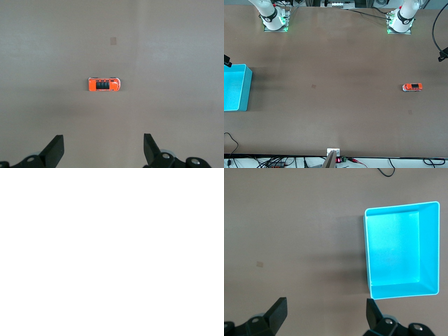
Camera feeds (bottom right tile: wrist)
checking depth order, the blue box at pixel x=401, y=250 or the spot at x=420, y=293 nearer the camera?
The closer one is the spot at x=420, y=293.
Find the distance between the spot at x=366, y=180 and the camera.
Somewhere near 52.6 cm.
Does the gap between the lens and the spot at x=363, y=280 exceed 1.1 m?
no
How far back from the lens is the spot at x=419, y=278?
The camera is 56.3 cm from the spot at x=419, y=278.
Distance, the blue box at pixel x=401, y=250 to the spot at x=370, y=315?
Close to 49.0 cm.
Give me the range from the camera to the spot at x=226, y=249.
About 58.0 cm.
